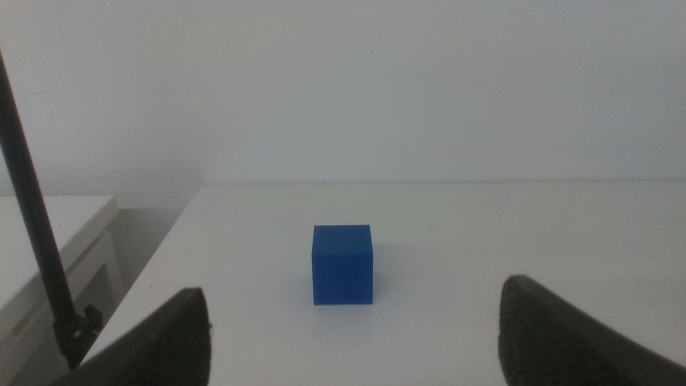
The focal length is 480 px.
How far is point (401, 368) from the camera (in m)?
0.356
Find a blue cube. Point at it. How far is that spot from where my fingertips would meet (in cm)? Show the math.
Where the fingertips would meet: at (359, 319), depth ≈ 11.9 cm
Blue cube: at (341, 241), depth ≈ 41.7 cm
Forward = object depth - fingertip depth = 41.7 - 11.9 = 29.8 cm
Right of the fingertips ≈ -0.5 cm
Down from the fingertips ≈ 1.1 cm
Distance = √(forward² + right² + down²) = √(29.8² + (-0.5)² + 1.1²) = 29.8 cm
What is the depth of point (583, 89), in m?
0.598
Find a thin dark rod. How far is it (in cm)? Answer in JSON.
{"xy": [60, 291], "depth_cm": 46.6}
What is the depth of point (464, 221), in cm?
55.7
